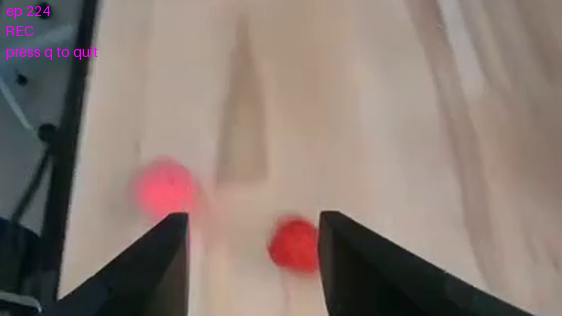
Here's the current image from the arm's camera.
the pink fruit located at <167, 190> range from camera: 248 millimetres
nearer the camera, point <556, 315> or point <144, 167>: point <556, 315>
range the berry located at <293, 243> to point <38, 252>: 172 millimetres
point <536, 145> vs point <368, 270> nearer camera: point <368, 270>
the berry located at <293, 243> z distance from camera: 212 millimetres
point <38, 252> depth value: 287 millimetres
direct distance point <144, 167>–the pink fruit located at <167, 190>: 44 millimetres
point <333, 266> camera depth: 96 millimetres
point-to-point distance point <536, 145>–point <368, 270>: 158 millimetres
